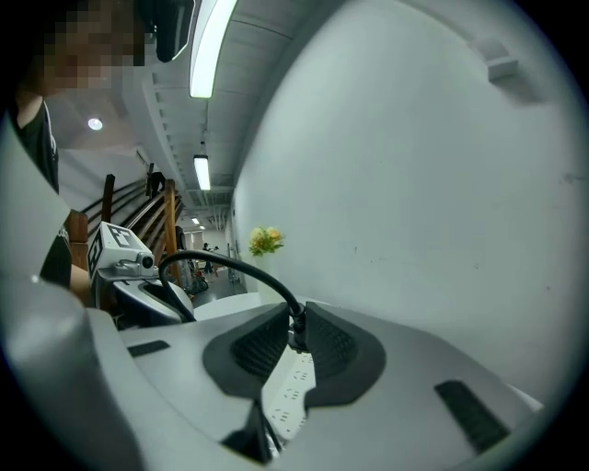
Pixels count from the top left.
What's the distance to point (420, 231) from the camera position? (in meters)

0.25 meters

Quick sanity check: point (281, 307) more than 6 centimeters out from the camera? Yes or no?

Yes

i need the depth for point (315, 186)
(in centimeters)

56 centimeters

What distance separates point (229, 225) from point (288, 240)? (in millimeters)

3184 millimeters

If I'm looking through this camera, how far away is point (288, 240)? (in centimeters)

82 centimeters

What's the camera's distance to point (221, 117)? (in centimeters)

126 centimeters

